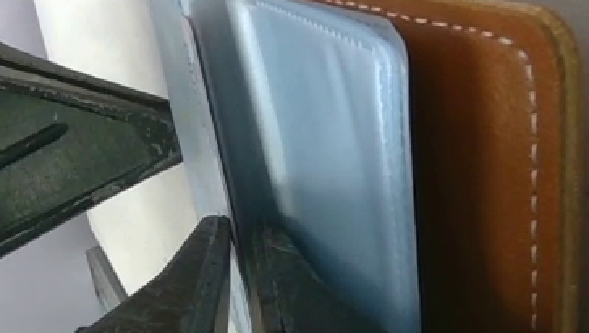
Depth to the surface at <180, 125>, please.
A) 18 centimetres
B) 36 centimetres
A)

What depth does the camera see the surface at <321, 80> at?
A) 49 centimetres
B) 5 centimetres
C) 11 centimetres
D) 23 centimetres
C)

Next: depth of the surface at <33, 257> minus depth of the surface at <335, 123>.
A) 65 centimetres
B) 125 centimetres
A)

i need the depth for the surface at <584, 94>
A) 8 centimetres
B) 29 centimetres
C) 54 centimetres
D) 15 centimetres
A)

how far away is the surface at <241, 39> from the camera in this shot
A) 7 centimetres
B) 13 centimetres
B)

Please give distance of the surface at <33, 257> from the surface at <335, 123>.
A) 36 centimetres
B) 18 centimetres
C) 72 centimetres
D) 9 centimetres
C)

